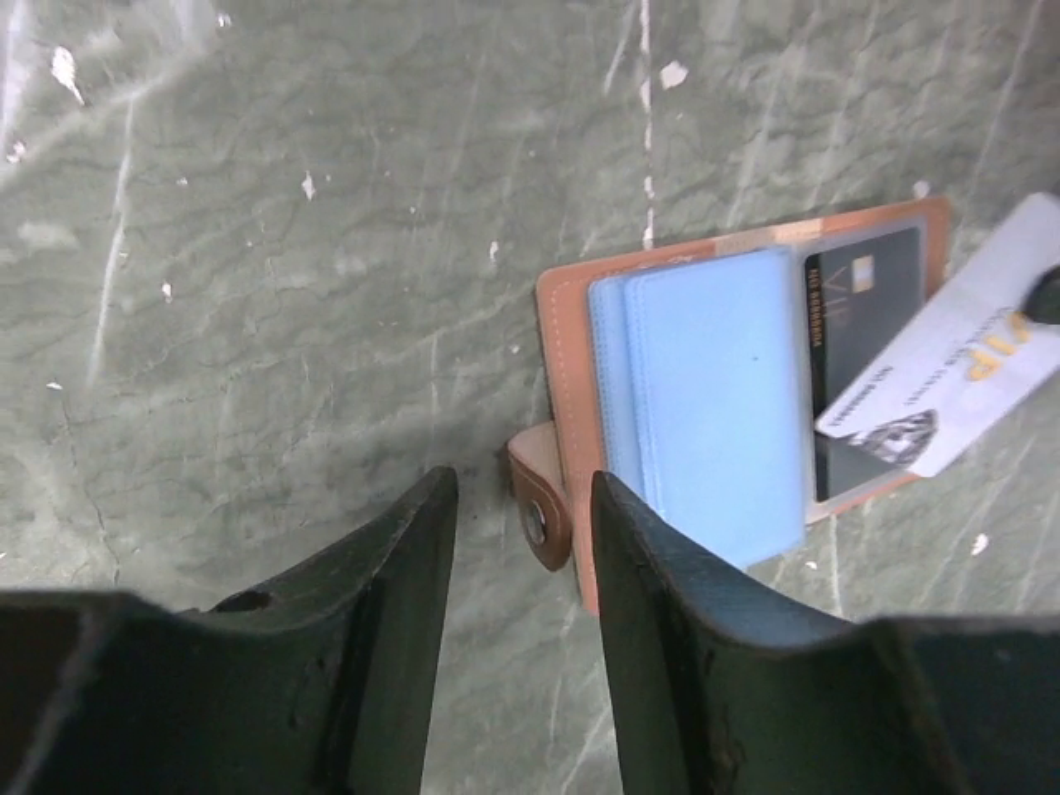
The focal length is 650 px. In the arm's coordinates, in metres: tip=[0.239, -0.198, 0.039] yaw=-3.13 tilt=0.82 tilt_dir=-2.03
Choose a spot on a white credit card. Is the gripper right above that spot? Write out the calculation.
White credit card: at (969, 356)
Where the gripper would land: (485, 454)
Error right in the picture ≈ 0.138 m
Error up in the picture ≈ 0.025 m
Picture right, in the arm's axes = (cos(yaw), sin(yaw)) = (cos(-3.13), sin(-3.13)) = (-1.000, -0.012)
Picture up, in the arm's axes = (-sin(yaw), cos(yaw)) = (0.012, -1.000)
Move = error right × picture right + error up × picture up = 0.138 × (-1.000, -0.012) + 0.025 × (0.012, -1.000) = (-0.138, -0.027) m
Target = tip + move = (0.239, -0.198) + (-0.138, -0.027) = (0.101, -0.225) m
Length of the move = √((-0.138)² + (-0.027)²) = 0.141 m
Lined up (within 0.02 m)? 0.141 ≥ 0.02, so no
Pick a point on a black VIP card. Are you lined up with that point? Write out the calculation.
Black VIP card: at (867, 282)
Where the gripper would land: (485, 454)
Error right in the picture ≈ 0.130 m
Error up in the picture ≈ 0.048 m
Picture right, in the arm's axes = (cos(yaw), sin(yaw)) = (cos(-3.13), sin(-3.13)) = (-1.000, -0.012)
Picture up, in the arm's axes = (-sin(yaw), cos(yaw)) = (0.012, -1.000)
Move = error right × picture right + error up × picture up = 0.130 × (-1.000, -0.012) + 0.048 × (0.012, -1.000) = (-0.129, -0.050) m
Target = tip + move = (0.239, -0.198) + (-0.129, -0.050) = (0.110, -0.248) m
Length of the move = √((-0.129)² + (-0.050)²) = 0.138 m
Lined up (within 0.02 m)? 0.138 ≥ 0.02, so no
